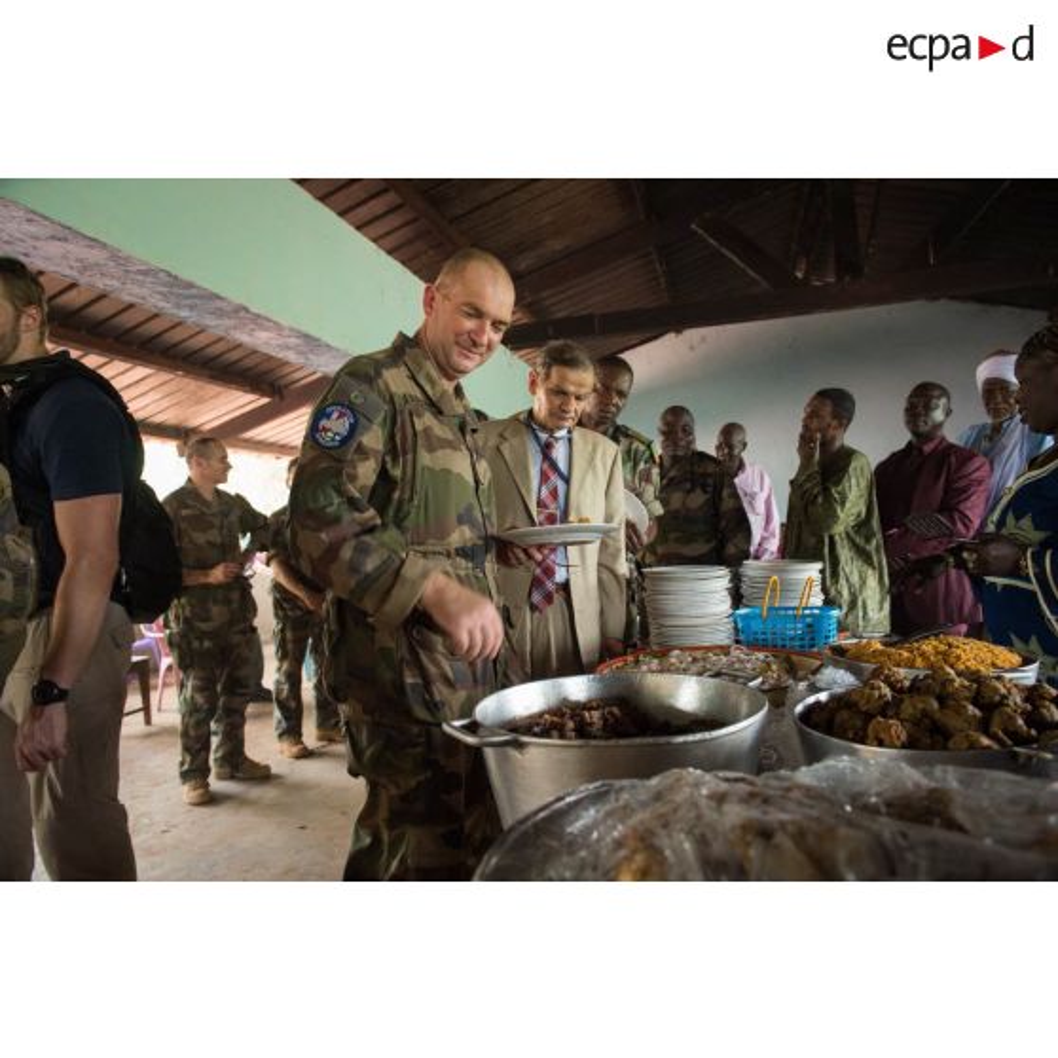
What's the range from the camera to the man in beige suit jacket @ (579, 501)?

2.73 m.

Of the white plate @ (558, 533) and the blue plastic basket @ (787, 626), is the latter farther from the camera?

Yes.

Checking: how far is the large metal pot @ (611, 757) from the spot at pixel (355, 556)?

0.66 m.

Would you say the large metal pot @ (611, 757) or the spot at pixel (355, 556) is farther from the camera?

The spot at pixel (355, 556).

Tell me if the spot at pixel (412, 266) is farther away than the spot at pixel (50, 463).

Yes.

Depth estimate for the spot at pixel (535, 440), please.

2.75 m.

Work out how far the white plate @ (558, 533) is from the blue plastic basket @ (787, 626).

0.76 m.

